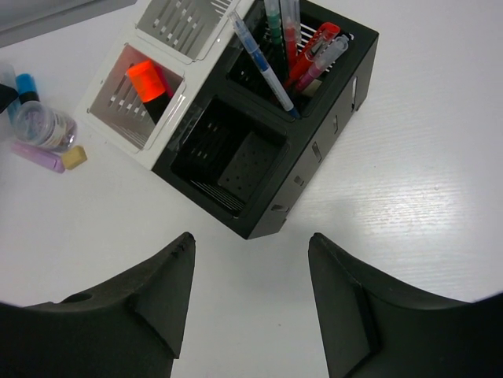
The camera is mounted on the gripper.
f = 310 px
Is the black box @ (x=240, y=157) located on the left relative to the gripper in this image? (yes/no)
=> Yes
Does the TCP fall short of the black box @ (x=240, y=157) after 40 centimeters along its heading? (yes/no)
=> No
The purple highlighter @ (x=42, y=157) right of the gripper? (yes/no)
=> No
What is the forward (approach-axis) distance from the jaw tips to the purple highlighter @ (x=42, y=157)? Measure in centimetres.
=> That'd be 25.9 centimeters.
